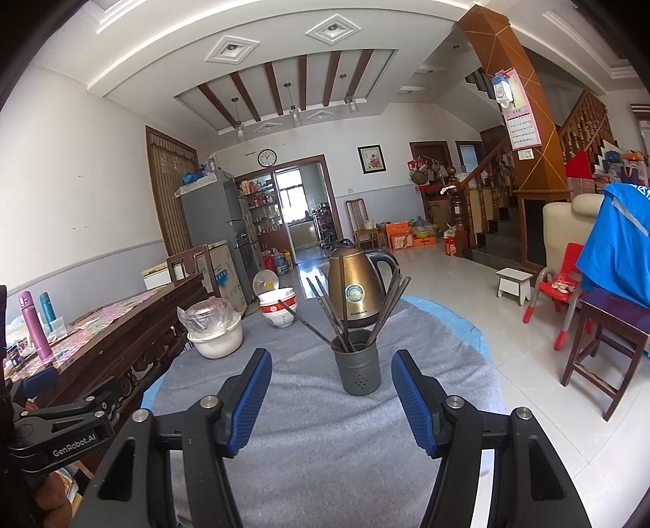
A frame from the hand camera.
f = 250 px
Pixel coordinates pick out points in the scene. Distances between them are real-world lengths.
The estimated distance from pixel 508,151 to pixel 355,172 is 2.91 m.
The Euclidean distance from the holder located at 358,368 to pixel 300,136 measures 4.95 m.
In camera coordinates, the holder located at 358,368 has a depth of 0.41 m.
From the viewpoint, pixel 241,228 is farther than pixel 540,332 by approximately 2.15 m.
